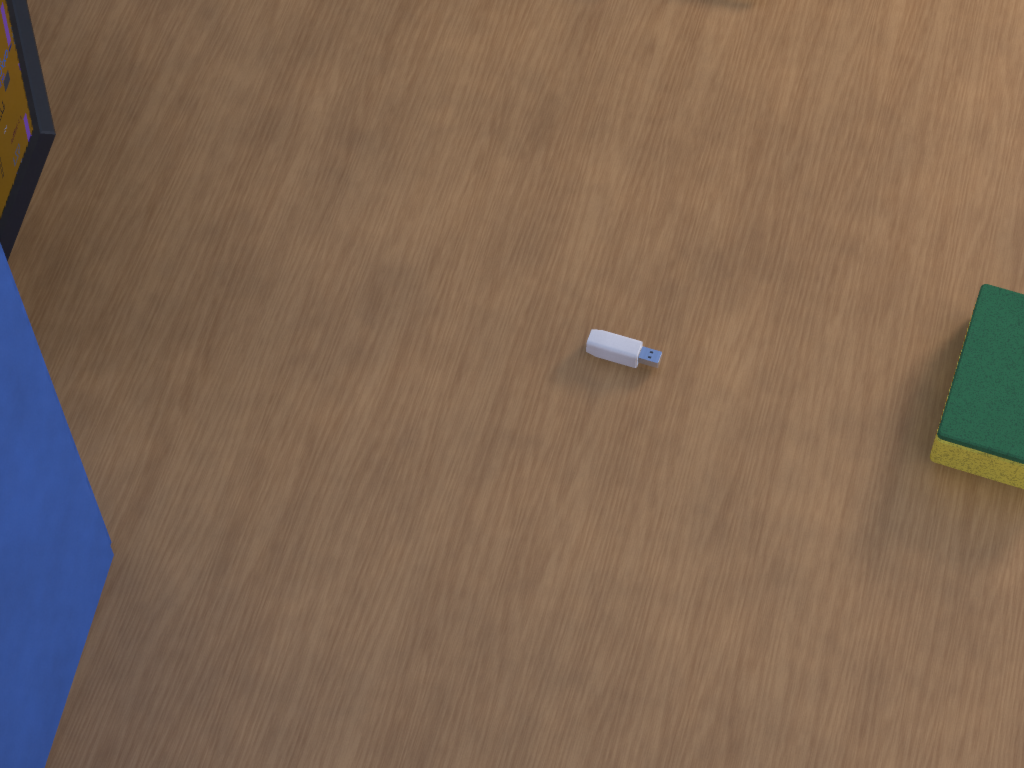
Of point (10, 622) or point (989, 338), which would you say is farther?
point (989, 338)

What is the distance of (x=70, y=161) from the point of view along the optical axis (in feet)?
4.221

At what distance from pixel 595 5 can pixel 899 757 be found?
528 millimetres

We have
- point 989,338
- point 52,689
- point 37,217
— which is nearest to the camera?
point 52,689

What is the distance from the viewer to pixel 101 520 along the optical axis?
1126mm

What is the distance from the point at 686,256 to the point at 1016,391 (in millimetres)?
210

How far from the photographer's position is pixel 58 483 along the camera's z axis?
40.61 inches

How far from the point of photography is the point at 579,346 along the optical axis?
1214mm

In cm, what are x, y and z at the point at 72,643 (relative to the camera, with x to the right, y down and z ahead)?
(-22.8, 13.5, 109.7)

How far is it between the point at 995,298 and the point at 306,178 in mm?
413

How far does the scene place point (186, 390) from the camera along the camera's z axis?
120.1 cm

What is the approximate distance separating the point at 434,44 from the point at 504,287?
0.190 m

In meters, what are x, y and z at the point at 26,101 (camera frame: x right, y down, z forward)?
(-0.245, -0.143, 1.068)

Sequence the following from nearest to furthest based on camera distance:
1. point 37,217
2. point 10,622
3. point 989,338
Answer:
point 10,622, point 989,338, point 37,217

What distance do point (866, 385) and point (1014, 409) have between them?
8.7 cm

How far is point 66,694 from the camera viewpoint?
1101 millimetres

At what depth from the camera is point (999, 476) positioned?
115.9 centimetres

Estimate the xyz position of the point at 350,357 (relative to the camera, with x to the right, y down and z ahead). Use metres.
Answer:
(-0.093, -0.015, 1.212)

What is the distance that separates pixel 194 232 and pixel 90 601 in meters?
0.251

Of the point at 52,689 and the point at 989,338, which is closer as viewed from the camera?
the point at 52,689

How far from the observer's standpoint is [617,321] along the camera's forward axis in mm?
1223

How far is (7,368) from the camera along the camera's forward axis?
93.4 centimetres

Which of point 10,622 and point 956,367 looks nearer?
point 10,622
